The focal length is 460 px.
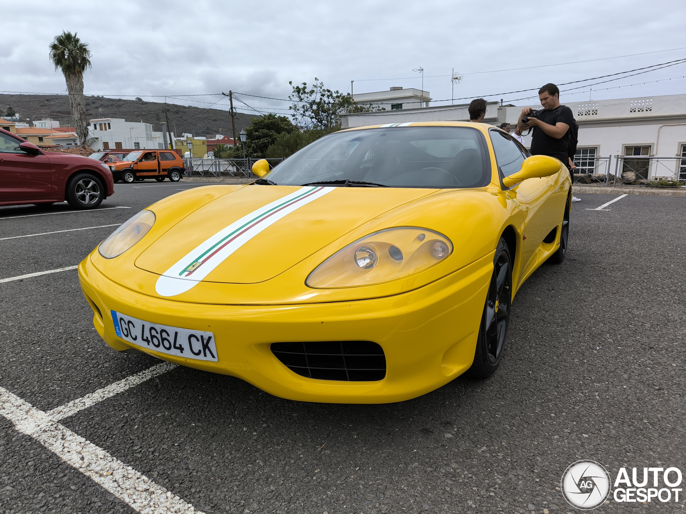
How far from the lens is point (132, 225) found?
2.20 m

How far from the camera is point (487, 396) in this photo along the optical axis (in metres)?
1.86

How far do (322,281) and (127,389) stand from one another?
105 cm

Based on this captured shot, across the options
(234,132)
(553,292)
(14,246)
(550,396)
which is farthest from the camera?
(234,132)

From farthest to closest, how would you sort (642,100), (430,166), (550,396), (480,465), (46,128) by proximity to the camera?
(46,128), (642,100), (430,166), (550,396), (480,465)

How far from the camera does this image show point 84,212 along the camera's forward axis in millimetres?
7375

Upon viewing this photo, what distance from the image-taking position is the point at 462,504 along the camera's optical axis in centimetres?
131

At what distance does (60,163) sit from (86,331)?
230 inches

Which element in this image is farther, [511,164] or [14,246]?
[14,246]

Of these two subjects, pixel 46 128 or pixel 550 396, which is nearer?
pixel 550 396

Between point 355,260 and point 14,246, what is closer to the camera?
point 355,260

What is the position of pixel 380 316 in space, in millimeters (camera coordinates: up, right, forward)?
(-180, 113, 1392)

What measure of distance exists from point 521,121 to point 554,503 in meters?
4.30

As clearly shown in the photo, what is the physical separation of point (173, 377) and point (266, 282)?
82cm

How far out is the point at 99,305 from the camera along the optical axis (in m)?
1.79

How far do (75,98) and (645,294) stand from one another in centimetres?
3156

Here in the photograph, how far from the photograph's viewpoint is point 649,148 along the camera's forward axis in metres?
22.5

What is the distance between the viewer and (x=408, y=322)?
4.66 ft

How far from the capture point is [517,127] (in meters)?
5.03

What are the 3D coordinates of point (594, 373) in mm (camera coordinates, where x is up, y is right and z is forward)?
(-511, 1104, 2023)

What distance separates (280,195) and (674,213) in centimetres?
682

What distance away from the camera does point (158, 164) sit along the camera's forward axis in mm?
21188

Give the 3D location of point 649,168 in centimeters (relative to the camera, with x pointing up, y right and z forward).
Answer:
(240, 826, 1242)
